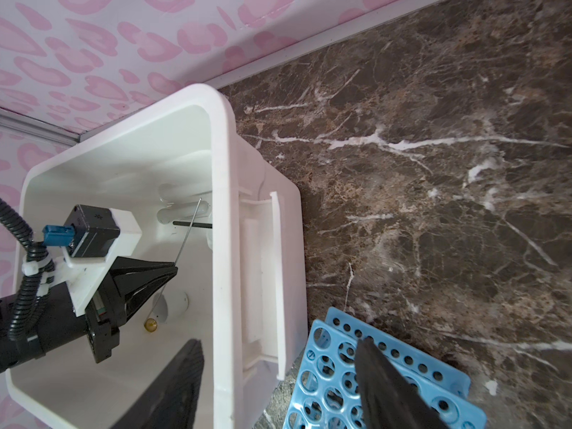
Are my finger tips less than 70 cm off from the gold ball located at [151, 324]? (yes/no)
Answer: Yes
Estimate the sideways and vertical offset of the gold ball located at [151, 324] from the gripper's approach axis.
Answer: Left 19.4 cm and down 22.6 cm
